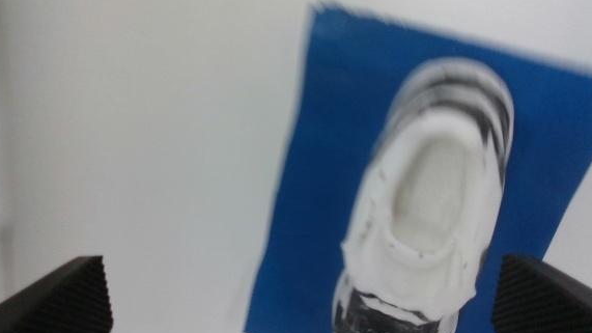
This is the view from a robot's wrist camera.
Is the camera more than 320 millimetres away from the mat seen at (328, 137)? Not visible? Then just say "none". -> no
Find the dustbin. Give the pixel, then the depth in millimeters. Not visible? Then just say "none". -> none
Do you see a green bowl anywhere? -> no
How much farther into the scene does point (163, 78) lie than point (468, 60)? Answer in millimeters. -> 67 millimetres
